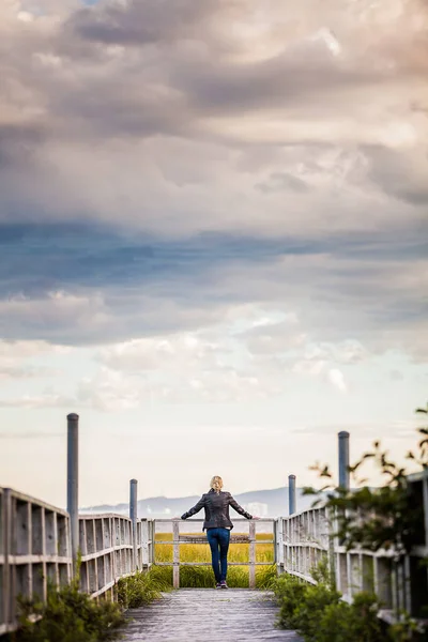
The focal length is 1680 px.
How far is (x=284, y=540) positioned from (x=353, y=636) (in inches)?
820

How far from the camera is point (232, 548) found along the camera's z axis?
3825cm

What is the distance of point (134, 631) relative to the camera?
65.4 feet

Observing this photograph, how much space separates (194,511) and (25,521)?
19070mm

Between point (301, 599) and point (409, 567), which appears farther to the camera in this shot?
point (301, 599)

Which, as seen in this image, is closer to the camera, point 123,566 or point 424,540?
point 424,540

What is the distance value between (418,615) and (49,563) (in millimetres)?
4826

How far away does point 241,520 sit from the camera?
36608 millimetres

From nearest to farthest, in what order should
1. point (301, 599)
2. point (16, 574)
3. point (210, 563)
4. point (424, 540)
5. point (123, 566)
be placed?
point (424, 540), point (16, 574), point (301, 599), point (123, 566), point (210, 563)

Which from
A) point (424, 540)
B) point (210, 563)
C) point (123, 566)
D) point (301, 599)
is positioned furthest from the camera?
point (210, 563)

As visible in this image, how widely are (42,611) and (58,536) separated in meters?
3.15

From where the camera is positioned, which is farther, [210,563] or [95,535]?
[210,563]

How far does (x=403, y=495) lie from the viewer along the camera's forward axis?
11764 millimetres

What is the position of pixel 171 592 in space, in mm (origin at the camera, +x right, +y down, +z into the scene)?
(-812, 5213, 32376)

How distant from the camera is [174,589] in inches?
1346

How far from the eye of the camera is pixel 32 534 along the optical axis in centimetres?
1480

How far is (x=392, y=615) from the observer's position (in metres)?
12.6

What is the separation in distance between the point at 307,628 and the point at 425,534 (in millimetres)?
6257

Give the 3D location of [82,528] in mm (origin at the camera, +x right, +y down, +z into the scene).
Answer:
(-1484, 2344, 19070)

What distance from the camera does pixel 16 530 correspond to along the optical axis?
13.5m

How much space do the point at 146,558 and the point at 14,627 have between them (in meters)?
21.9

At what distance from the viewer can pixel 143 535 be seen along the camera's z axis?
33.9m

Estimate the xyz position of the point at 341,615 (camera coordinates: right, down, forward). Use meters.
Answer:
(1.08, 2.50, 14.27)
